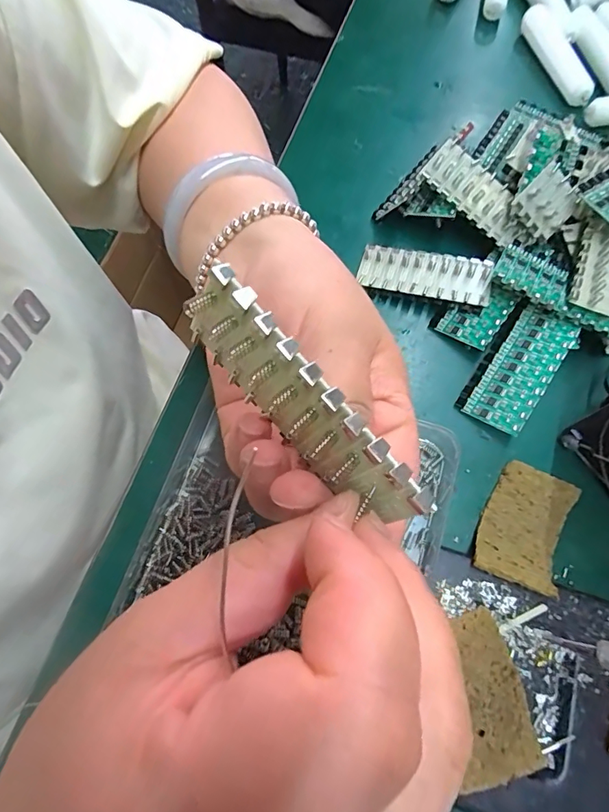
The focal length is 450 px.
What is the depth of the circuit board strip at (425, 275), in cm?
27.2
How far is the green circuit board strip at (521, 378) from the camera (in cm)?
24.9
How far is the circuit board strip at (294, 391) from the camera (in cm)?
11.8
